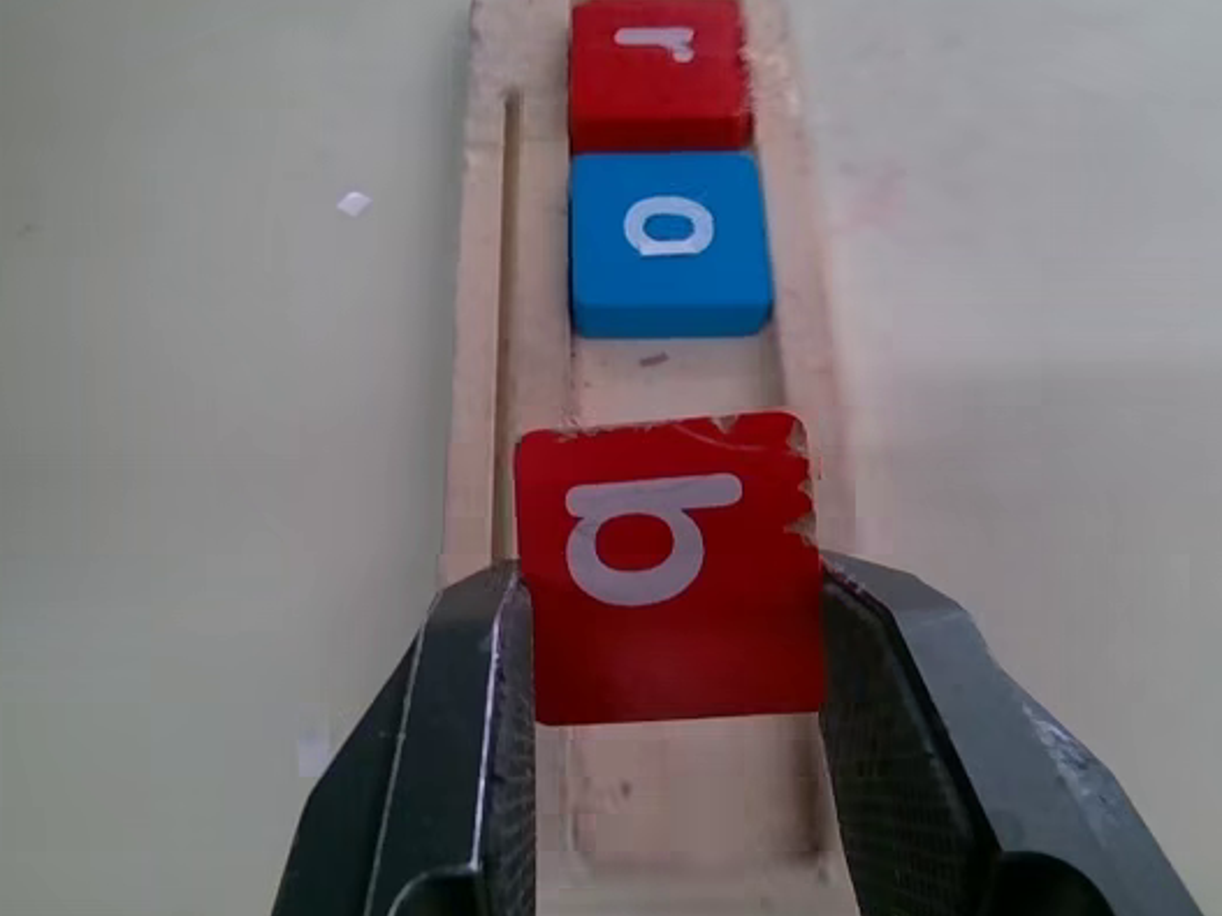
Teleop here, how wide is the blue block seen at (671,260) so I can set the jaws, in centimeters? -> The blue block seen at (671,260): about 3.2 cm.
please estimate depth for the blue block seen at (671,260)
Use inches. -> It's 5.8 in away.
